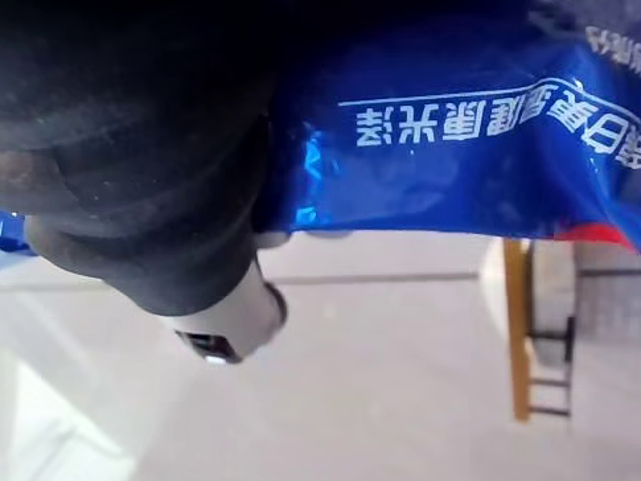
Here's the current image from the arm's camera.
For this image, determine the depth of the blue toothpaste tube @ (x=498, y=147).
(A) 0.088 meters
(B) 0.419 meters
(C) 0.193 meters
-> A
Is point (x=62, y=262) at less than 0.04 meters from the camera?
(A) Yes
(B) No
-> B
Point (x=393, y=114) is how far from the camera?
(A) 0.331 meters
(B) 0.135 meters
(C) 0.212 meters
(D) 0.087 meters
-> D
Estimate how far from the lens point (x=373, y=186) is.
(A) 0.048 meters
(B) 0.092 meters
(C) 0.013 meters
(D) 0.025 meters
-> B
